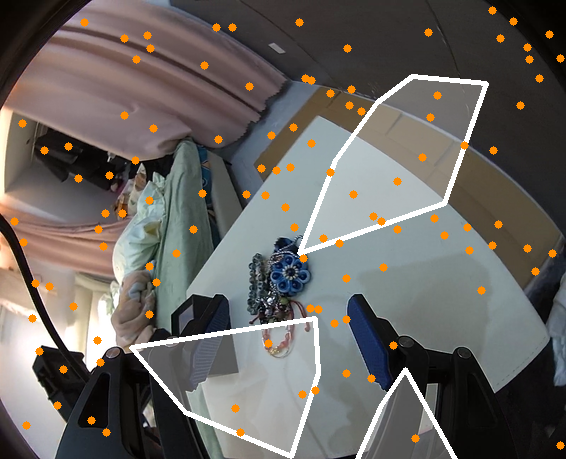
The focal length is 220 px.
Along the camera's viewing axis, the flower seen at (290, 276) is 213 mm out.
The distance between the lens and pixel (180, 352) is 69 mm.
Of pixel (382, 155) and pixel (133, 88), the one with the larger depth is pixel (133, 88).
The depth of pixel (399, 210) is 161 mm.
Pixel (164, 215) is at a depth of 856 mm.
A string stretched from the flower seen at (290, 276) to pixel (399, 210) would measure 118 mm.
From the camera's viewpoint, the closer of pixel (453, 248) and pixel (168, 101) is pixel (453, 248).
